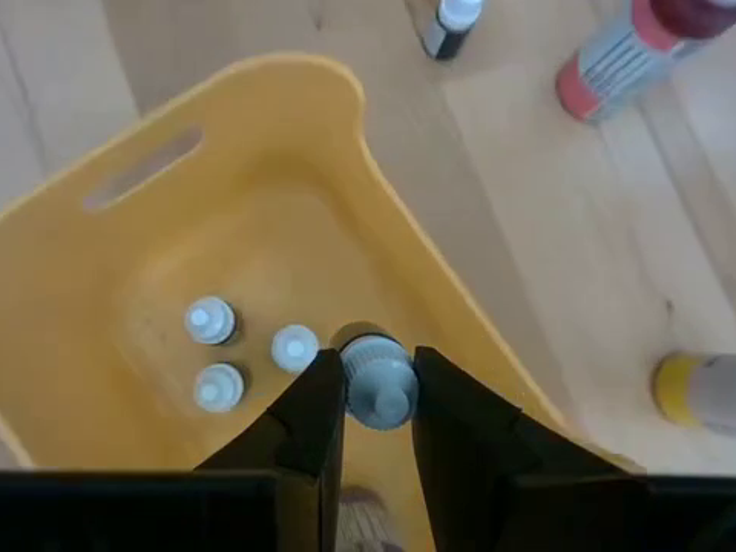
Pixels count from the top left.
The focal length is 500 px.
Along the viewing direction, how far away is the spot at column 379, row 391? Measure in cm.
Around 9.2 centimetres.

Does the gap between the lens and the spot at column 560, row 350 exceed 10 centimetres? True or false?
true

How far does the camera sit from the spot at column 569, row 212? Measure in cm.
Close to 25.0 centimetres.

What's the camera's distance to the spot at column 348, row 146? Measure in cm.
Roughly 18.7 centimetres.

